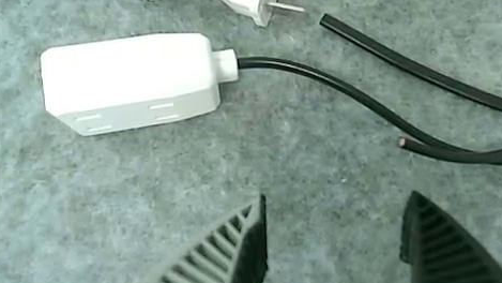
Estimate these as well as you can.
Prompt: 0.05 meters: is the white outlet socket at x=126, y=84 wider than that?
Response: nope

